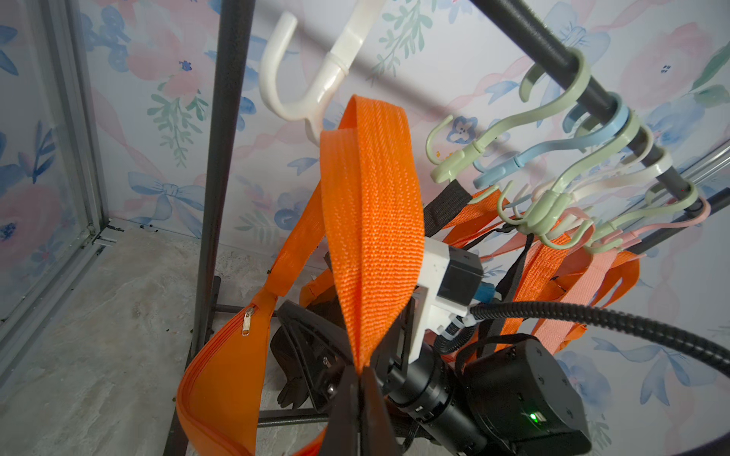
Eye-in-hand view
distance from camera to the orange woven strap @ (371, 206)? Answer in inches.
About 3.6 inches.

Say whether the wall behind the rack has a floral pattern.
Yes, the wall is covered with flowers, leaves and bows.

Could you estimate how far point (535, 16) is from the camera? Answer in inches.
About 6.4 inches.

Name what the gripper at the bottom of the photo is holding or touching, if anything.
The gripper appears to be touching or holding an orange woven strap.

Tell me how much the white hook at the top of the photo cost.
I can't tell what the white hook cost from the photo.

